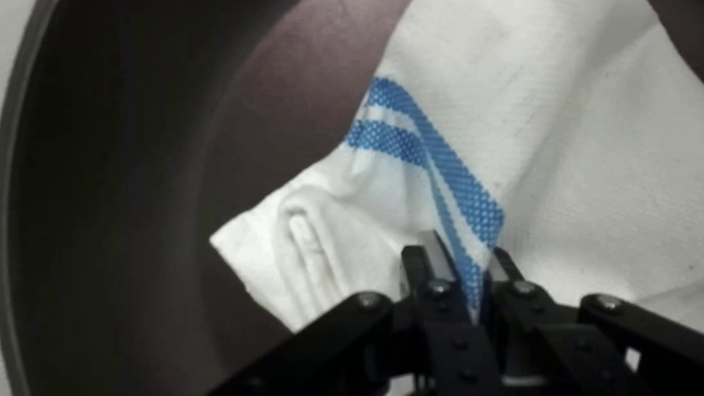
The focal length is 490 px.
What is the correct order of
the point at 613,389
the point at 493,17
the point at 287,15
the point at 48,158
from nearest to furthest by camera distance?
the point at 613,389 → the point at 493,17 → the point at 48,158 → the point at 287,15

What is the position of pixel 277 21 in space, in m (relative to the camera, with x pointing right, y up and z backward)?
(-0.029, 0.070, -0.197)

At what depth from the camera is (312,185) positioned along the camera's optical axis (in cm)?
17.6

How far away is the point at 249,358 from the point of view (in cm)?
20.7

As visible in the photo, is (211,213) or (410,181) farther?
(211,213)

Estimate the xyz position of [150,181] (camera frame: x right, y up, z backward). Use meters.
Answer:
(-0.081, 0.007, -0.200)

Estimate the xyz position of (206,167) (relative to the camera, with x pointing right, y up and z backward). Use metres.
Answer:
(-0.061, 0.013, -0.207)

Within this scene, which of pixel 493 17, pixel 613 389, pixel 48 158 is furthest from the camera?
pixel 48 158

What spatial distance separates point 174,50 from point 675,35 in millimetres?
180

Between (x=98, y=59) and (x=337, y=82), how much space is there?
0.085m

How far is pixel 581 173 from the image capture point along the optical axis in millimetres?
157

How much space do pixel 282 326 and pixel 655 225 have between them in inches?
5.54

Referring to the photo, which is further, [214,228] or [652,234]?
[214,228]

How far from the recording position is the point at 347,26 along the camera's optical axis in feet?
0.624

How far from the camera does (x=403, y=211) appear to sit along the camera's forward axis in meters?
0.166

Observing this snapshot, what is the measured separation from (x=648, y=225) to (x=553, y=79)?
5.6 centimetres

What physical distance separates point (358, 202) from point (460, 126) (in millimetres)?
44

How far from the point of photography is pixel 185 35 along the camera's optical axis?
191mm

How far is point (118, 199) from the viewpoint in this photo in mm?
193

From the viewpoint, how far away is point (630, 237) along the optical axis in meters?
0.153

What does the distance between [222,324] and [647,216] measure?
0.165 meters

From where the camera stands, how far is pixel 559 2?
5.62 inches

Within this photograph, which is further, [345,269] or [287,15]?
[287,15]
